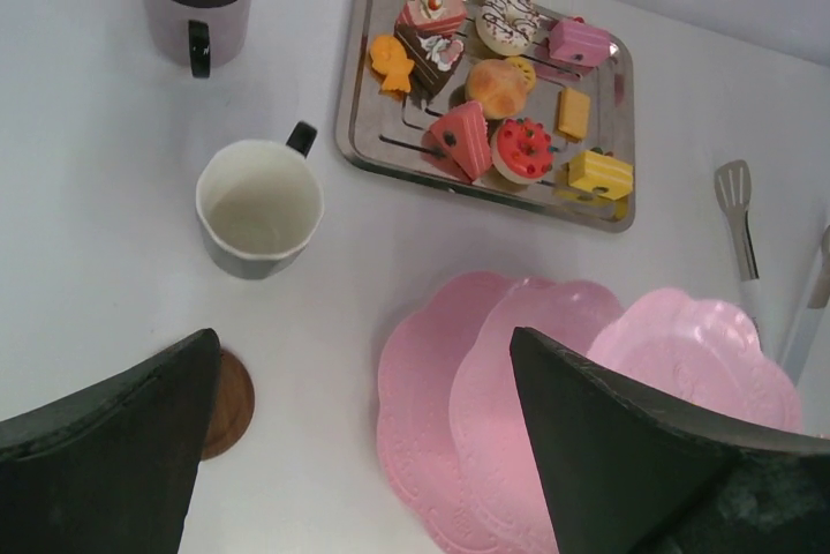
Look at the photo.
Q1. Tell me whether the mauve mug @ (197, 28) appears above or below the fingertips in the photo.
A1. above

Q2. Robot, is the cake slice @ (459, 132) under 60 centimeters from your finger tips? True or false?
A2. true

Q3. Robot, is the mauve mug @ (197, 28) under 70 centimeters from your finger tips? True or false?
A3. true

